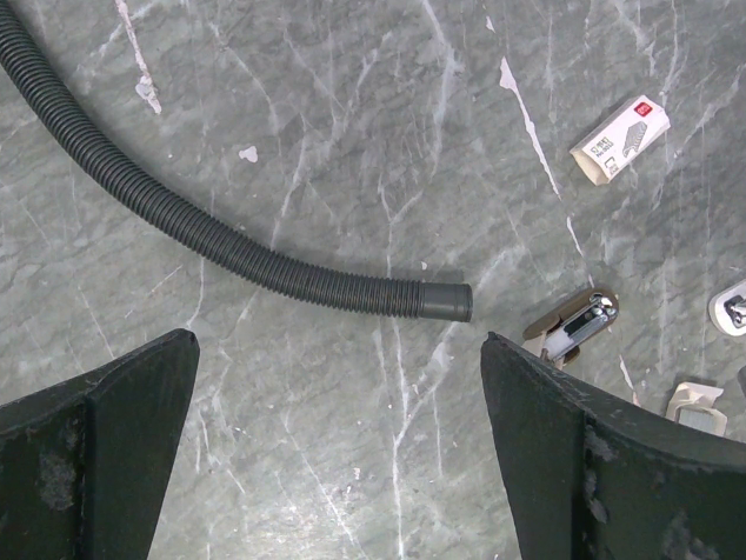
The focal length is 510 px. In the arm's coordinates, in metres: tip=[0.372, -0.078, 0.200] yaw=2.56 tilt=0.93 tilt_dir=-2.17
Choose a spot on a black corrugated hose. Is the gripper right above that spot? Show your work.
Black corrugated hose: pixel (394, 298)
Going straight down, the gripper lands at: (345, 318)
Offset right in the picture ~ 0.031 m
Offset up in the picture ~ 0.013 m
Picture right, in the arm's axes = (cos(yaw), sin(yaw)) = (cos(2.56), sin(2.56)) = (-0.836, 0.549)
Picture up, in the arm's axes = (-sin(yaw), cos(yaw)) = (-0.549, -0.836)
Move = offset right * picture right + offset up * picture up = 0.031 * (-0.836, 0.549) + 0.013 * (-0.549, -0.836) = (-0.033, 0.006) m
New position = tip + move = (0.372, -0.078) + (-0.033, 0.006) = (0.339, -0.072) m
Distance to move = sqrt((-0.033)**2 + 0.006**2) = 0.034 m
Lined up (within 0.02 m)? 0.034 >= 0.02, so no
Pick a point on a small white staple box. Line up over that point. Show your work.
Small white staple box: pixel (638, 124)
Going straight down, the gripper lands at: (345, 318)
Offset right in the picture ~ 0.183 m
Offset up in the picture ~ 0.124 m
Picture right, in the arm's axes = (cos(yaw), sin(yaw)) = (cos(2.56), sin(2.56)) = (-0.836, 0.549)
Picture up, in the arm's axes = (-sin(yaw), cos(yaw)) = (-0.549, -0.836)
Move = offset right * picture right + offset up * picture up = 0.183 * (-0.836, 0.549) + 0.124 * (-0.549, -0.836) = (-0.221, -0.003) m
New position = tip + move = (0.372, -0.078) + (-0.221, -0.003) = (0.151, -0.081) m
Distance to move = sqrt((-0.221)**2 + (-0.003)**2) = 0.221 m
Already lined up (within 0.02 m)? 0.221 >= 0.02, so no
